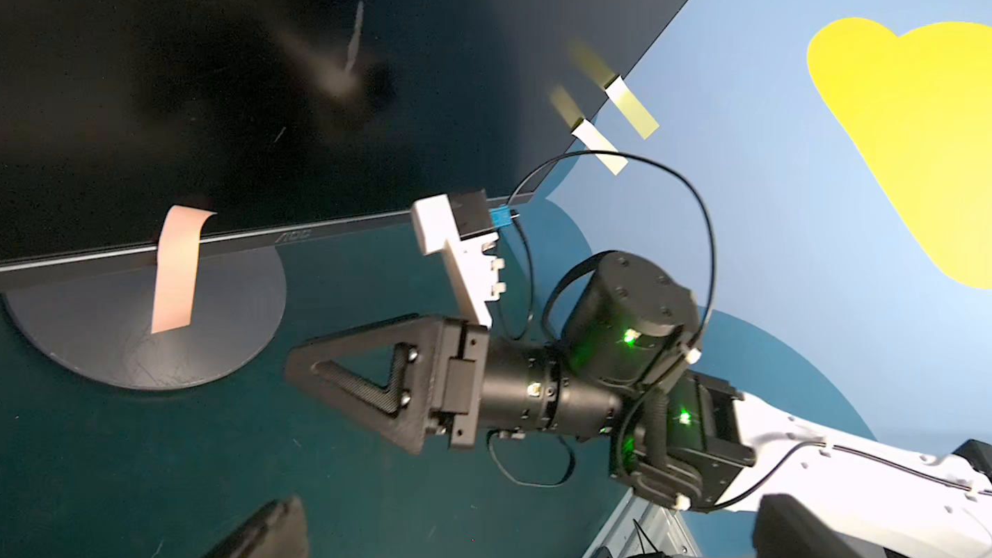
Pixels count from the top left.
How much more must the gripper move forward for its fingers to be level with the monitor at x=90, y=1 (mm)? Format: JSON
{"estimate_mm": 96}
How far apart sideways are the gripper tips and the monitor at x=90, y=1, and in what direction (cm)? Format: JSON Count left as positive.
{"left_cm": 13.5}
